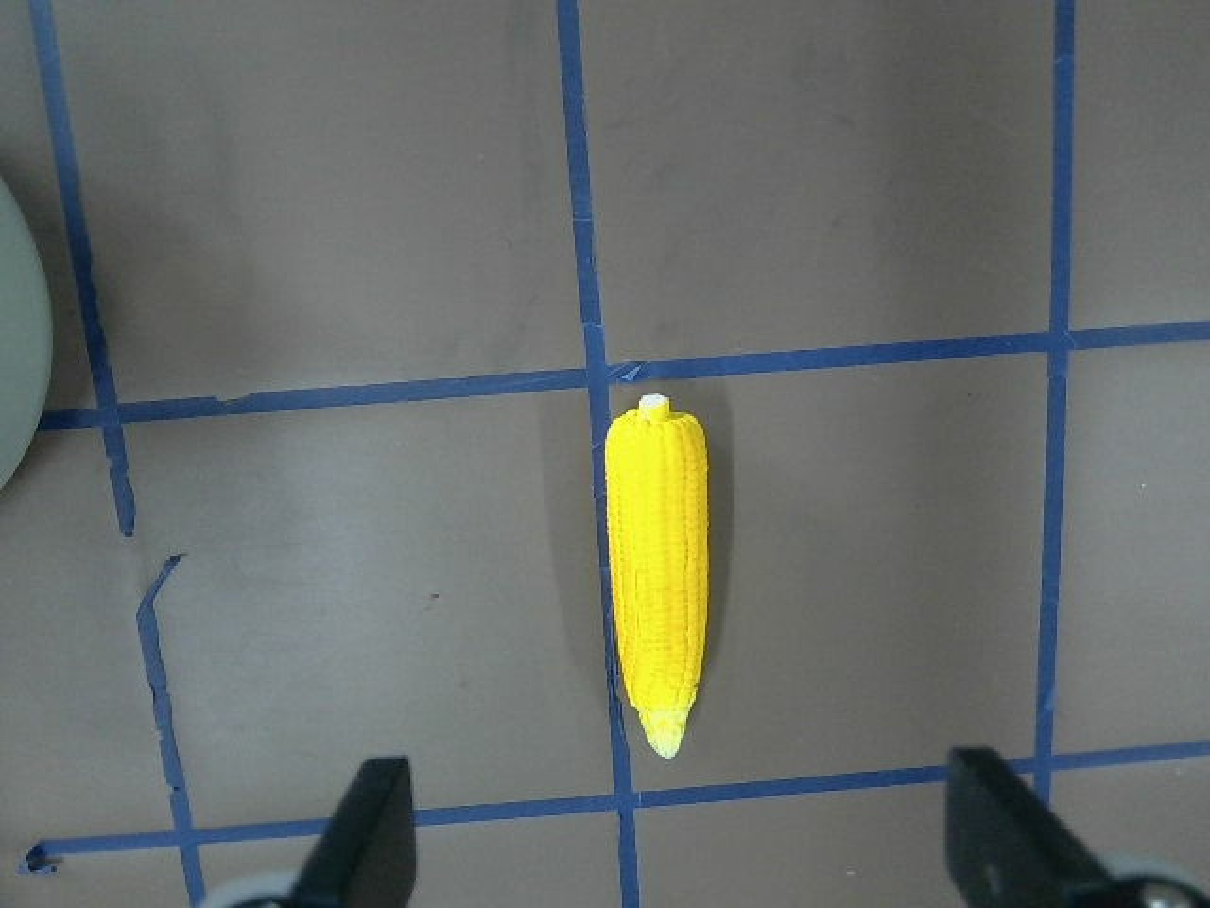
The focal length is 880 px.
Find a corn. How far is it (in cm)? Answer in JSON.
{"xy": [653, 443], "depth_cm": 40.3}
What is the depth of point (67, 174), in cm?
41.6
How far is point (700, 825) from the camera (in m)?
0.495
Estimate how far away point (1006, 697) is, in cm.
48.6
